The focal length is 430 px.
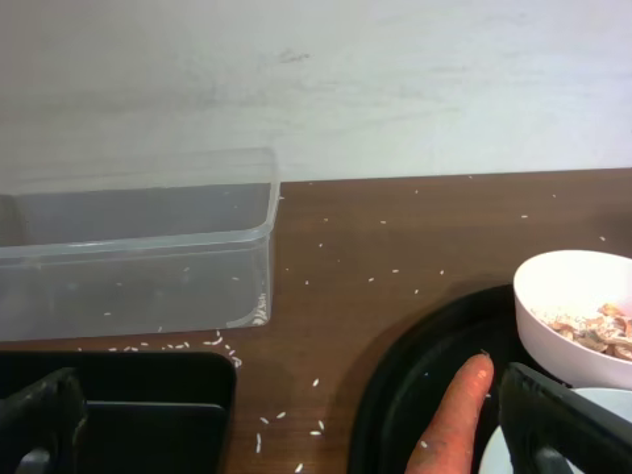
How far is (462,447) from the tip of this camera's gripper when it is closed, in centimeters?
18.2

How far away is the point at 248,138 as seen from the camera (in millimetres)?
603

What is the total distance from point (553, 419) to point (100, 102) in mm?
641

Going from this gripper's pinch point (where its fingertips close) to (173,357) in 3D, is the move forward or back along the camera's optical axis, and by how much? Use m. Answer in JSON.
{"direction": "forward", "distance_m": 0.189}

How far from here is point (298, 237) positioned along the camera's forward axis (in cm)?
49.1

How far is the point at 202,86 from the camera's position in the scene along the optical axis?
1.857ft

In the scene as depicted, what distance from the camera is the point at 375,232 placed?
49.3 cm

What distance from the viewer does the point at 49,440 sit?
79mm

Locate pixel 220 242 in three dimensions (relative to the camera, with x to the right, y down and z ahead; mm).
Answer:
(-68, 4, 299)

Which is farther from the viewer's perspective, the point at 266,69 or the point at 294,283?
the point at 266,69

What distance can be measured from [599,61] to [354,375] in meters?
0.519

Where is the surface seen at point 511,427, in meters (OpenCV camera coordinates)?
(0.042, 0.041, 0.092)

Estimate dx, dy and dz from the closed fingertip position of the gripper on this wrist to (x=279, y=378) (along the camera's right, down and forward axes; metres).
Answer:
(-0.021, 0.070, 0.219)

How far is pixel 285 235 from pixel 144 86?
28.8 cm

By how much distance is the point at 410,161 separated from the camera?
619mm

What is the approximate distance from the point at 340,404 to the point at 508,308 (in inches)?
6.73

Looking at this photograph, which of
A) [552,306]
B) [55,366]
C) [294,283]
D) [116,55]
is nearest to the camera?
[55,366]

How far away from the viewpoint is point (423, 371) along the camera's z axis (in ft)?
1.020

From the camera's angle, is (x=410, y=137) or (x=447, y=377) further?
(x=410, y=137)

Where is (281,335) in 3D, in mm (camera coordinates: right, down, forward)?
(-29, 81, 352)

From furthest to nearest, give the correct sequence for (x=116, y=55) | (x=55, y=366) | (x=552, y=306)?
(x=116, y=55)
(x=552, y=306)
(x=55, y=366)

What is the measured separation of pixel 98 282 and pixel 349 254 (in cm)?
24.5

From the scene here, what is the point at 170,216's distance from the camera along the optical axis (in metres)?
0.481

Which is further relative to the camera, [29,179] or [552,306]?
[29,179]

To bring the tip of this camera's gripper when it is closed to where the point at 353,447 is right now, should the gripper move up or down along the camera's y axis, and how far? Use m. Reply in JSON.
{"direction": "down", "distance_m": 0.086}

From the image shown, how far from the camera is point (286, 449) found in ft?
0.867

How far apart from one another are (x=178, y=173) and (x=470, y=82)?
390 millimetres
